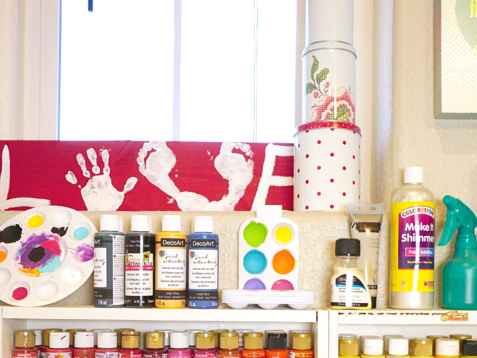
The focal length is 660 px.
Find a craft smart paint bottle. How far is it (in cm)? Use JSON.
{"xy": [412, 244], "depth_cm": 101.3}
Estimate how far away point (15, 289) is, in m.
1.021
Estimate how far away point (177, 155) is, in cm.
117.6
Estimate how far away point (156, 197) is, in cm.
116.0
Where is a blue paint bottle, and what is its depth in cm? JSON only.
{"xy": [202, 264], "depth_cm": 99.8}
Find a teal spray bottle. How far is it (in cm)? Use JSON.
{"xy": [464, 261], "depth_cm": 101.7}
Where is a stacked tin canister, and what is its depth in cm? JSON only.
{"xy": [327, 100], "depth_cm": 110.1}
